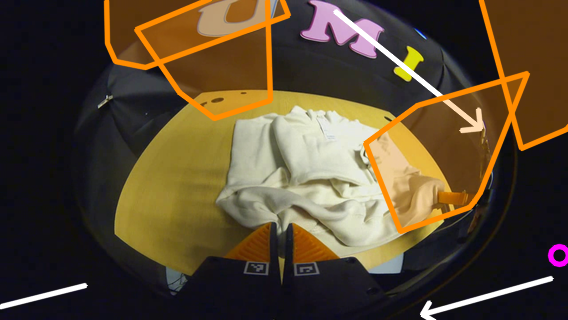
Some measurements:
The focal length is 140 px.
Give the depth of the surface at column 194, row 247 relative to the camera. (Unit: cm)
approximately 14.6 cm
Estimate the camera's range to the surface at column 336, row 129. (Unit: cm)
approximately 40.4 cm
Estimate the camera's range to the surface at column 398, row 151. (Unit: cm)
approximately 35.9 cm
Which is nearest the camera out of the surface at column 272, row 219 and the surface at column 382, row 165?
the surface at column 272, row 219
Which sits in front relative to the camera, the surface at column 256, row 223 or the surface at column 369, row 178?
the surface at column 256, row 223
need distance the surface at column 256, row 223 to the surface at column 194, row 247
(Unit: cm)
approximately 12.9 cm
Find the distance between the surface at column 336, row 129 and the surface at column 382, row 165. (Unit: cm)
approximately 19.1 cm
